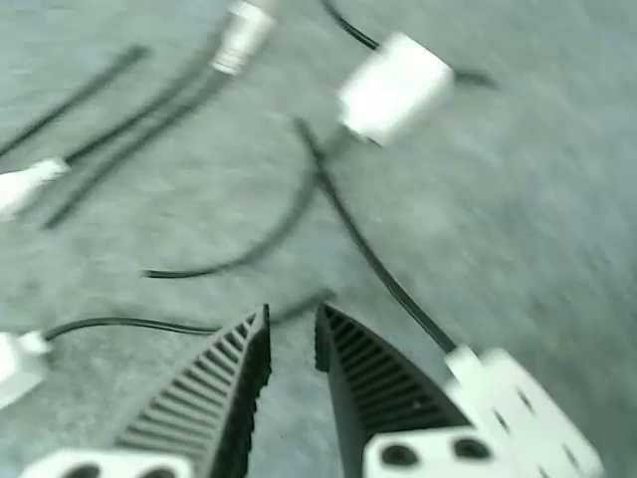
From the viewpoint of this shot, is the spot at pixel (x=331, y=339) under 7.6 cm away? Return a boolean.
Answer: false
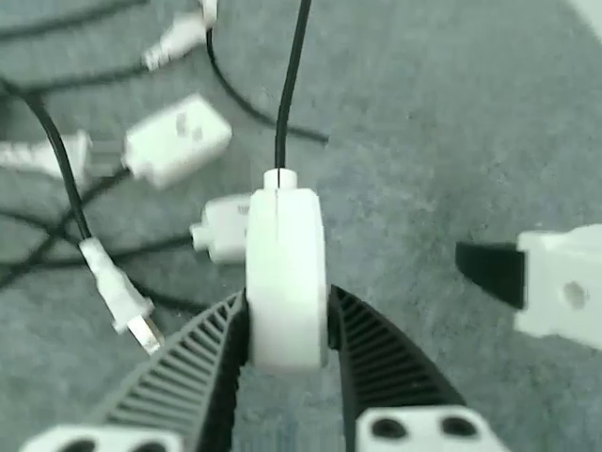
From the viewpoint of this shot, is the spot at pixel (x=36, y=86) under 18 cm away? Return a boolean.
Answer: false
